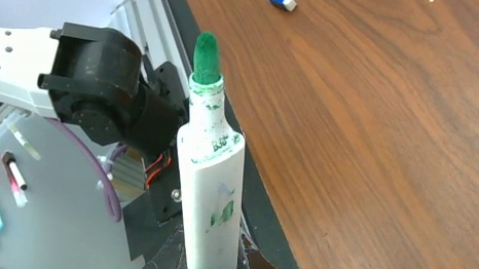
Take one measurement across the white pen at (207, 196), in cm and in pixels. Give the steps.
Physical span ≈ 1.3 cm
Opposite edges: (182, 196), (242, 196)
Apparent span = 242 − 182 = 60 px
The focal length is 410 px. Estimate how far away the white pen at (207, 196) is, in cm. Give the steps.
Depth = focal length × physical span ÷ apparent span = 410 × 1.3 ÷ 60 = 8.9 cm
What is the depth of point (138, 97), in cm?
37.1
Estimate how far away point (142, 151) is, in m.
0.420
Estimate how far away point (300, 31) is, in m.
0.398
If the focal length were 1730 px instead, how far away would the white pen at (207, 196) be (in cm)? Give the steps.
Depth = focal length × physical span ÷ apparent span = 1730 × 1.3 ÷ 60 = 37.5 cm
